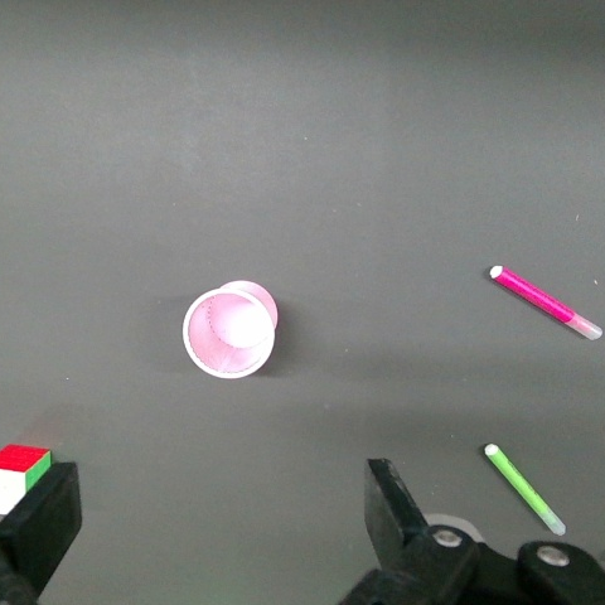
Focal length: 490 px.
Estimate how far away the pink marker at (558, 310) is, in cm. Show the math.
True size ≈ 13.7 cm
Edge pixels: (491, 268), (599, 336)
Size in pixels = sqrt((599 - 491)^2 + (336 - 268)^2) = 128 px
Distance = focal length * true size / size in pixels = 490 * 13.7 / 128 = 52.4 cm
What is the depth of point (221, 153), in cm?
53.8
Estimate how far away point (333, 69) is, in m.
0.509
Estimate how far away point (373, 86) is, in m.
0.507
